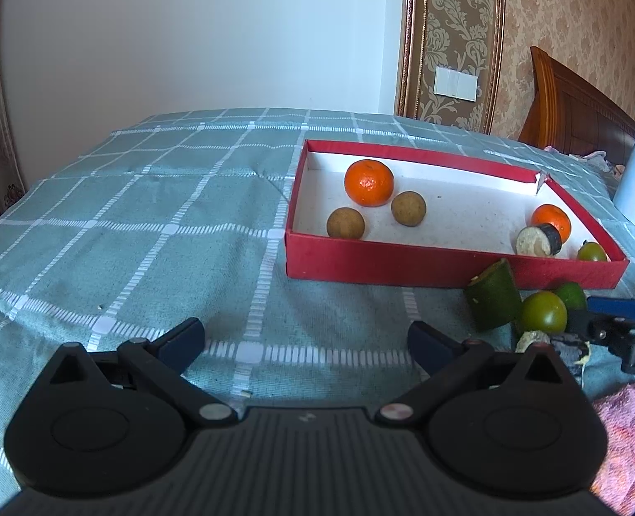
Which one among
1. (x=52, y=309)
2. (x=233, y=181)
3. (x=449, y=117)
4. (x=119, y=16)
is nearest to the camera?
(x=52, y=309)

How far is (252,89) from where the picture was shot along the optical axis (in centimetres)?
75.9

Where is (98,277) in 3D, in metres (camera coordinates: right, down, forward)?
(-0.153, 0.015, 0.178)

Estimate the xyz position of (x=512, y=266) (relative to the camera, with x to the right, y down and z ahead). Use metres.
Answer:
(0.128, 0.006, 0.174)

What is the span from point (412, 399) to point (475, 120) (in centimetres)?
108.6

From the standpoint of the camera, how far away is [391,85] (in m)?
0.78

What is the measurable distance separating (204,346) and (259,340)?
0.03 metres

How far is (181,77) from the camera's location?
0.69m

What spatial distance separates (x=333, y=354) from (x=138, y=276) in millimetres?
137

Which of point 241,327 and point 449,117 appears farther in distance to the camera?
point 449,117

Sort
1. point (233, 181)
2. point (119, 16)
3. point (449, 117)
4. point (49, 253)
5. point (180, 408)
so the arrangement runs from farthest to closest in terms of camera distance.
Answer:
point (449, 117)
point (119, 16)
point (233, 181)
point (49, 253)
point (180, 408)

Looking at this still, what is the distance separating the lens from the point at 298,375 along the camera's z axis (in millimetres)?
140

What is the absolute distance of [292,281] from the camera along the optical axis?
0.19 m

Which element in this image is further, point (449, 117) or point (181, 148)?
point (449, 117)

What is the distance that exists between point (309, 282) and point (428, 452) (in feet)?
0.48

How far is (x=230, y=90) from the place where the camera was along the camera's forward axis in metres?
0.74

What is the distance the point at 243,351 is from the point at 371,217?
0.516ft

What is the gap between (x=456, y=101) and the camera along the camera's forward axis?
826 millimetres

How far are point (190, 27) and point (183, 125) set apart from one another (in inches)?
16.09

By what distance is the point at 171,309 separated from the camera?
0.17 metres

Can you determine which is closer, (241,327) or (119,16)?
(241,327)

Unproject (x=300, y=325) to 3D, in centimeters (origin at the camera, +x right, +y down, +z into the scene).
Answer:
(-0.9, 3.6, 16.4)

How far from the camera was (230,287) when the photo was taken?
0.18 m
